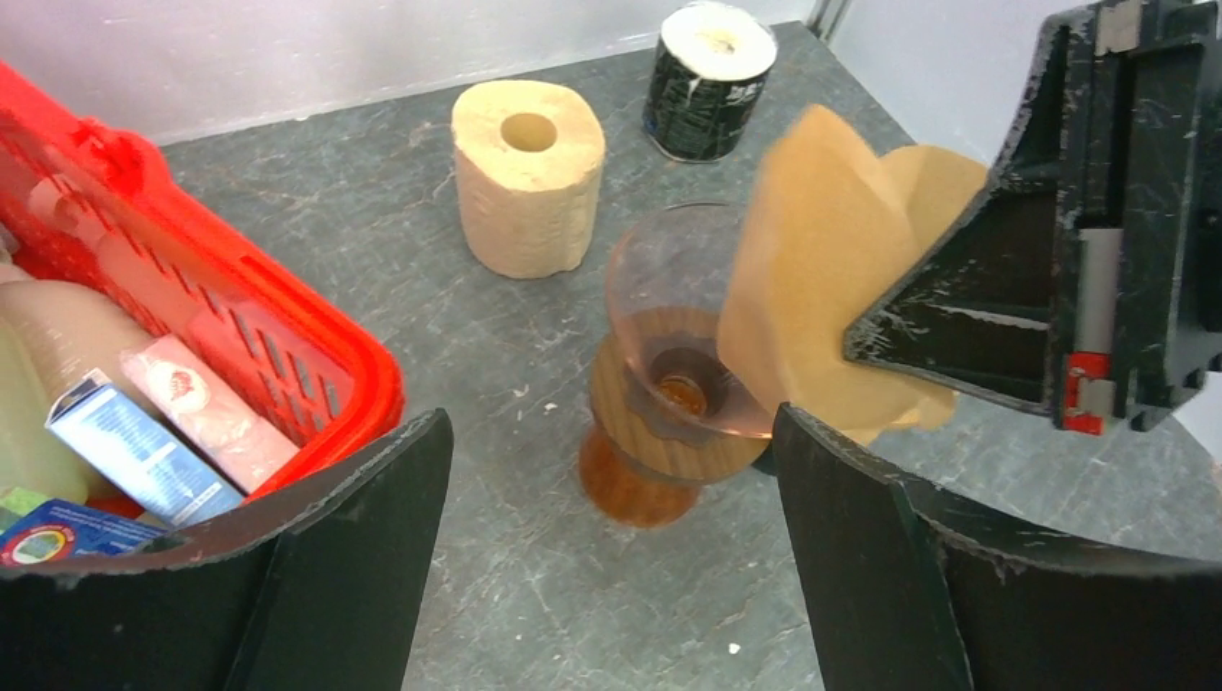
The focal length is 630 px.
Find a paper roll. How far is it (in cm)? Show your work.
Position in the image: (528, 130)
Edges: (524, 81), (539, 277)
Span in pixels = sqrt((539 - 524)^2 + (277 - 81)^2) = 197 px
Actual span: about 14.7 cm
Distance from the camera = focal length * actual span / span in pixels = 630 * 14.7 / 197 = 47.0 cm
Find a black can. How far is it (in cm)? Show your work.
Position in the image: (698, 107)
Edges: (648, 92), (749, 117)
Span in pixels = sqrt((749 - 648)^2 + (117 - 92)^2) = 104 px
Actual span: about 9.5 cm
Distance from the camera = focal length * actual span / span in pixels = 630 * 9.5 / 104 = 57.5 cm
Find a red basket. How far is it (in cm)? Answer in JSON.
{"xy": [91, 205], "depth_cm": 24.7}
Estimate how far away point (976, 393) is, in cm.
18.5
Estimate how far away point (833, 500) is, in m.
0.108
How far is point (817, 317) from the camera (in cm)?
21.6
